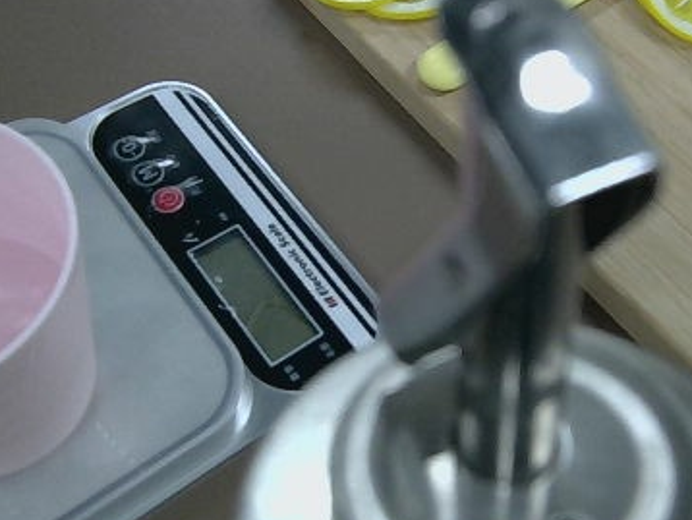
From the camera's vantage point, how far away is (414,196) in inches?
14.12

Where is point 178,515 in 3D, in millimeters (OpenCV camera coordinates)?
(-54, 82, 294)

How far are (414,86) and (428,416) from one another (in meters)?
0.253

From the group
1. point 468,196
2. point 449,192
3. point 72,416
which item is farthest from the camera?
point 449,192

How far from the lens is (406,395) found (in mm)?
134

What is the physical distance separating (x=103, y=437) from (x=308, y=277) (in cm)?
8.7

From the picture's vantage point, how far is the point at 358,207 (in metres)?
0.355

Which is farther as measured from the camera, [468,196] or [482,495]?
[482,495]

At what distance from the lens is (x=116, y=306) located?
28.9cm

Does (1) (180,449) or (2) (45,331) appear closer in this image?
(2) (45,331)

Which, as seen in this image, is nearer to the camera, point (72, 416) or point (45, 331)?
point (45, 331)

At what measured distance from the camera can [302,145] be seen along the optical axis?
14.59 inches

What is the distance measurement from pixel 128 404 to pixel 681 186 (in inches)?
8.66

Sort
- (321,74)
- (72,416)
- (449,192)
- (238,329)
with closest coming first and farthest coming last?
(72,416)
(238,329)
(449,192)
(321,74)

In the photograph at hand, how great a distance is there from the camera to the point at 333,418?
140 mm

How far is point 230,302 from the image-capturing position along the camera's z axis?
0.309 meters

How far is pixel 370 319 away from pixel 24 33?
0.213m

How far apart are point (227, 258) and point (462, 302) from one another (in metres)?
0.220

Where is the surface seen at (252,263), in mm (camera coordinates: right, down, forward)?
(-33, 1, 317)

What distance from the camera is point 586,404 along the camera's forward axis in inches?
5.20

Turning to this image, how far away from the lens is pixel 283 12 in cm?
40.9

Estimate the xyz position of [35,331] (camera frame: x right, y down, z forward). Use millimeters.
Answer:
(-65, 15, 193)

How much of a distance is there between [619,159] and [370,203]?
0.270 m
